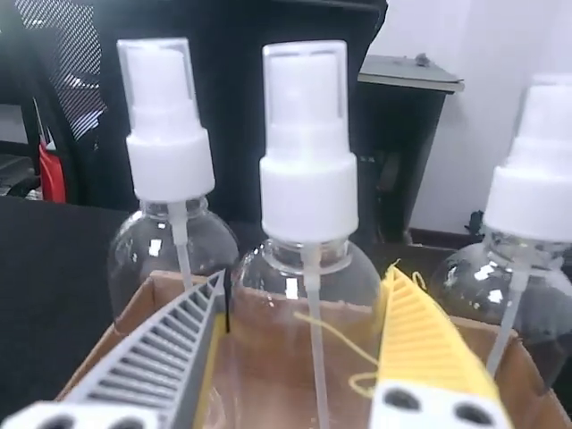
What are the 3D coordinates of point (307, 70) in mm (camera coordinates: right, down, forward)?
(7, -29, 86)

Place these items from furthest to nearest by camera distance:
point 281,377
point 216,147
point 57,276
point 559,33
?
1. point 559,33
2. point 216,147
3. point 57,276
4. point 281,377

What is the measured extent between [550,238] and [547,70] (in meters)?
1.487

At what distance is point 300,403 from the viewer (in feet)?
0.384

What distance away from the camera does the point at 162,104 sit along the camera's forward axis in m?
0.114

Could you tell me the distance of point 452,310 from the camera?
124mm

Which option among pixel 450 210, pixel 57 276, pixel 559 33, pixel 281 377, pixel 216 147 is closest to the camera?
pixel 281 377

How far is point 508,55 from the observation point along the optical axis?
1.332m

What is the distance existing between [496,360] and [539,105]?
0.073 m

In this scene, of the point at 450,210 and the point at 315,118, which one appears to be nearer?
the point at 315,118

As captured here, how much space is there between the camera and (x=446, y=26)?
1.376 meters

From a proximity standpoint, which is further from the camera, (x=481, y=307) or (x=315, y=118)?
(x=481, y=307)

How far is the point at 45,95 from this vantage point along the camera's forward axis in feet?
1.929

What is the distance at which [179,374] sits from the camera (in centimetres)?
8.9

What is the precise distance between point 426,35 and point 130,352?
1.554m

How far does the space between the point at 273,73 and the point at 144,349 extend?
0.068m

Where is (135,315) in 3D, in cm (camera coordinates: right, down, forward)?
(-4.7, 3.6, 13.7)

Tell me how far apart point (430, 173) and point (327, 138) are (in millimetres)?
1601

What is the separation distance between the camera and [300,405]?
11.7cm

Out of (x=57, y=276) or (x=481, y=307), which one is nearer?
(x=481, y=307)

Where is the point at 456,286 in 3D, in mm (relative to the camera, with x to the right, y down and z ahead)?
(55, 24, 124)

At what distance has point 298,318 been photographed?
0.347 ft

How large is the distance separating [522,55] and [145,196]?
153.1cm
